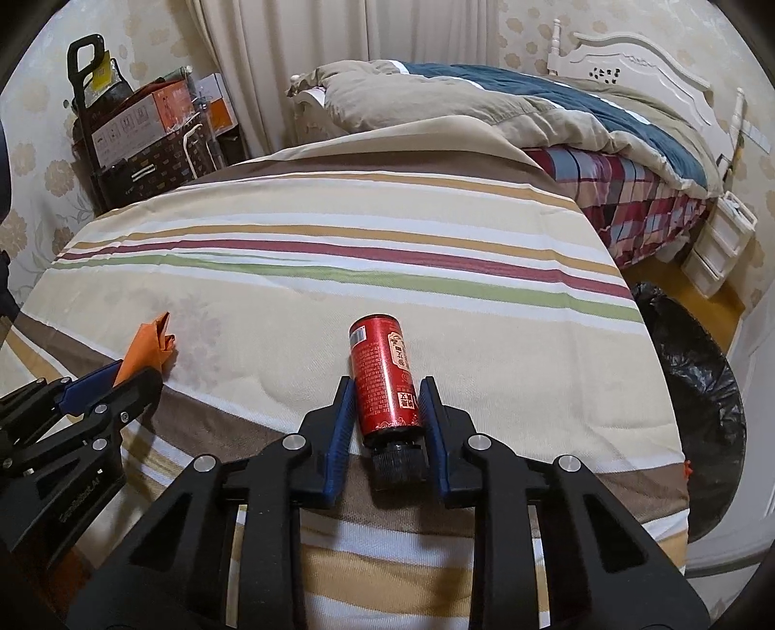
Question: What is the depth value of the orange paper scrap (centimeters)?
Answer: ~12.1 cm.

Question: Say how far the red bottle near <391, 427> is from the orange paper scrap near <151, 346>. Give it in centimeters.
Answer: ~13.1 cm.

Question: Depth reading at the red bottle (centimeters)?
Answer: ~9.6 cm.

